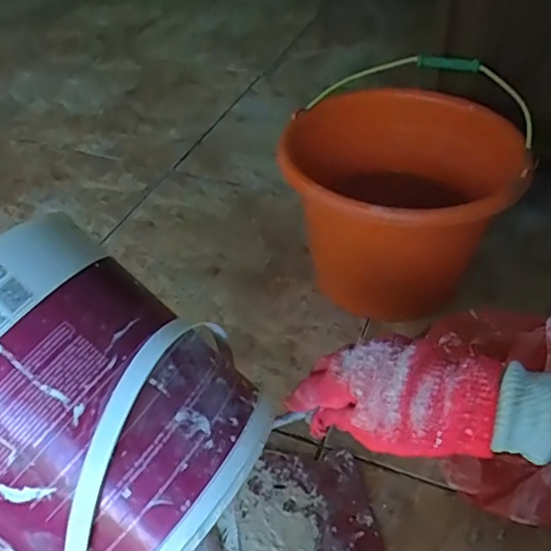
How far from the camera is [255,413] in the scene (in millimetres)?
346

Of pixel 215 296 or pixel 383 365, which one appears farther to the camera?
pixel 215 296

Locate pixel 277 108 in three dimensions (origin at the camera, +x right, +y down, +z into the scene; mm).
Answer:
(5, -307, 1044)

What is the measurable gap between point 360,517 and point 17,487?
0.33 m

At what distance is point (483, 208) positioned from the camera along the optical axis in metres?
0.56

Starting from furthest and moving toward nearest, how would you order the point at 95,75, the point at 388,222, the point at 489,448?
the point at 95,75 > the point at 388,222 > the point at 489,448

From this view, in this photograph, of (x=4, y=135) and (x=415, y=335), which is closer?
(x=415, y=335)

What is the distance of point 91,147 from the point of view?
1.02 meters

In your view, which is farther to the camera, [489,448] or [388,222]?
[388,222]

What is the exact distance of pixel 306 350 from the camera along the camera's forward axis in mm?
674

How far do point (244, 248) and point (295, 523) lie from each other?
0.39 meters

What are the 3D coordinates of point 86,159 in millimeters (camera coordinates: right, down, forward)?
(-331, -204, 997)

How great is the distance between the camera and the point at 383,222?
1.830 feet

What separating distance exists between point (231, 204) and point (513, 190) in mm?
433

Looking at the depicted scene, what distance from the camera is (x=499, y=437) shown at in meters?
0.36

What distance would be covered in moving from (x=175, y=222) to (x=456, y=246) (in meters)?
0.43

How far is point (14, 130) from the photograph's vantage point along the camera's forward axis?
1059 millimetres

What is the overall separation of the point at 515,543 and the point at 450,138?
17.09 inches

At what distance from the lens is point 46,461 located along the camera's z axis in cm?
29.1

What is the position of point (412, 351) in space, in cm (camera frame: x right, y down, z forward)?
(9.3, 5.1, 38.4)

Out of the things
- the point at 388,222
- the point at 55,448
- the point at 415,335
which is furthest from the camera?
the point at 415,335

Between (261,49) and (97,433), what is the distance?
1.09 meters

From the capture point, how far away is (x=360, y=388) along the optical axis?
37.5cm
